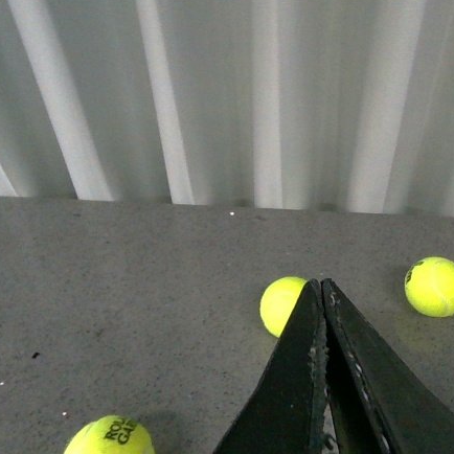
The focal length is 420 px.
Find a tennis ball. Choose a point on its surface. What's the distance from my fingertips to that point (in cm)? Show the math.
Where the fingertips would meet: pixel (310, 297), depth ≈ 10.2 cm
Tennis ball: pixel (435, 281), depth ≈ 46.4 cm
Ahead = object depth − fingertip depth = 46.4 − 10.2 = 36.2 cm
Right of the fingertips ≈ 17.2 cm
Down from the fingertips ≈ 6.0 cm
Total distance = √(ahead² + right² + down²) = √(36.2² + 17.2² + 6.0²) = 40.5 cm
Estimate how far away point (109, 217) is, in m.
0.648
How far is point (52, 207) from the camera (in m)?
0.664
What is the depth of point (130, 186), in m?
0.691
